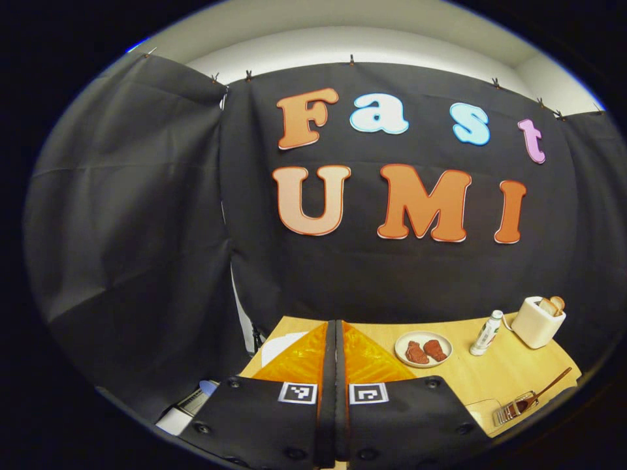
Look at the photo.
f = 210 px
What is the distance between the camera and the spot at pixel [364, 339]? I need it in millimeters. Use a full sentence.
The camera's distance to the spot at pixel [364, 339] comes out to 111 mm.

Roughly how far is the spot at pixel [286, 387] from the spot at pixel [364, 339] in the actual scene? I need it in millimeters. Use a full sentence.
The distance of the spot at pixel [286, 387] from the spot at pixel [364, 339] is about 66 mm.

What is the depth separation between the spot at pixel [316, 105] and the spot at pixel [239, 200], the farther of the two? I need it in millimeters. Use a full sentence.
The additional distance from the camera to the spot at pixel [239, 200], beyond the spot at pixel [316, 105], is 187 mm.

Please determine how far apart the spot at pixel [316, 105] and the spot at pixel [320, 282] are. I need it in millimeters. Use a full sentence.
A string stretched from the spot at pixel [316, 105] to the spot at pixel [320, 282] would measure 872 mm.

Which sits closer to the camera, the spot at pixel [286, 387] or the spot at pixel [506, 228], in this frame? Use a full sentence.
Checking the spot at pixel [286, 387] against the spot at pixel [506, 228], the one with less depth is the spot at pixel [286, 387].

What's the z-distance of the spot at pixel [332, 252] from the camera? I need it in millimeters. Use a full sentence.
In this image, the depth of the spot at pixel [332, 252] is roughly 838 mm.

